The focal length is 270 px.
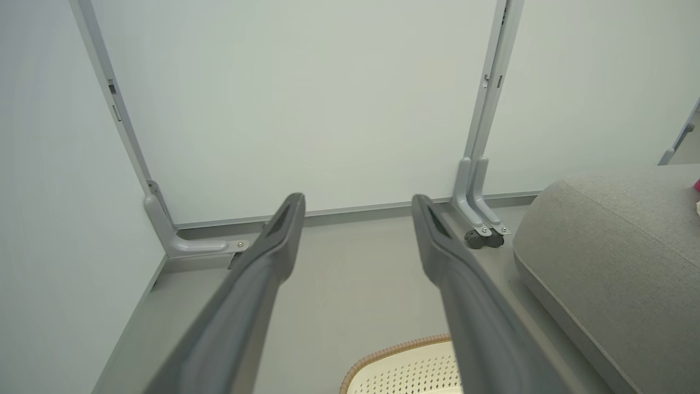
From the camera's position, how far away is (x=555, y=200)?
57.6 centimetres

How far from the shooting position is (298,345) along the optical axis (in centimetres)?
58.9

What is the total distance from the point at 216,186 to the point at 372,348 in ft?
1.96

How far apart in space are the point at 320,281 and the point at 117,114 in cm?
61.2

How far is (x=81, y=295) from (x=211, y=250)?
1.019 feet

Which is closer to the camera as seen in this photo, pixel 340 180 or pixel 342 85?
pixel 342 85

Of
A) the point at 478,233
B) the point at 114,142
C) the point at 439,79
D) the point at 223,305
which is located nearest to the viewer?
the point at 223,305

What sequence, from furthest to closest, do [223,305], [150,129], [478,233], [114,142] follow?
1. [478,233]
2. [150,129]
3. [114,142]
4. [223,305]

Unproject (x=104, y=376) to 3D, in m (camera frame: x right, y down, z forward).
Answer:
(-0.440, 0.338, 0.444)

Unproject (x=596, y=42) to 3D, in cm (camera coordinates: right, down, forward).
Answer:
(74.9, -44.3, 78.2)

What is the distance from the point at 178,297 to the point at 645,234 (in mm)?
995

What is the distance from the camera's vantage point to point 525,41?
29.36 inches

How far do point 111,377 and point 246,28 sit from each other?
800 millimetres

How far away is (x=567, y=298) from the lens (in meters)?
0.53

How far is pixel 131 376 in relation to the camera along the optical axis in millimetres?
518

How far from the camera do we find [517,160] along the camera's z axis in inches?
37.26

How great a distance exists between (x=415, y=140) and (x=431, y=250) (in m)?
0.79

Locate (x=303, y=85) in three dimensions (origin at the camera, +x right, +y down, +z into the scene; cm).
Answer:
(-12.1, -26.4, 69.0)

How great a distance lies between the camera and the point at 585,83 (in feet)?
2.77

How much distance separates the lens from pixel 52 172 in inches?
15.15

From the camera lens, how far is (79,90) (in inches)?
17.53

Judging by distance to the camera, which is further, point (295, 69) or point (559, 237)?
point (295, 69)

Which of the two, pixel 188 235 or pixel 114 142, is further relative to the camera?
pixel 188 235
